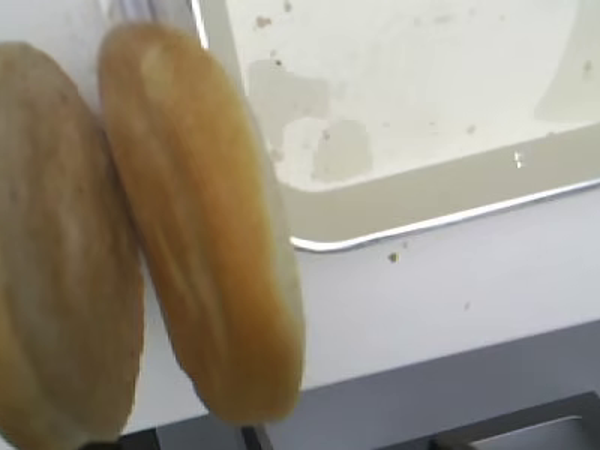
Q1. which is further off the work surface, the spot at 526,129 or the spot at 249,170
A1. spot at 249,170

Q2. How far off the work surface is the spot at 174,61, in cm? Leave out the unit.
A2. 7

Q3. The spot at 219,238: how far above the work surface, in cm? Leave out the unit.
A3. 9

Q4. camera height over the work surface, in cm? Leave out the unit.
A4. 22

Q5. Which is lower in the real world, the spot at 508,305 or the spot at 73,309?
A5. spot at 508,305

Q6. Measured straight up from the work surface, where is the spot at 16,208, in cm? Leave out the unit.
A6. 8

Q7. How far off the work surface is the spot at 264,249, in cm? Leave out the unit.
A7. 9

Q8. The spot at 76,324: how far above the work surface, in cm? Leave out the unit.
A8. 7

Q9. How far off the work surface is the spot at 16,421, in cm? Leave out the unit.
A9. 10

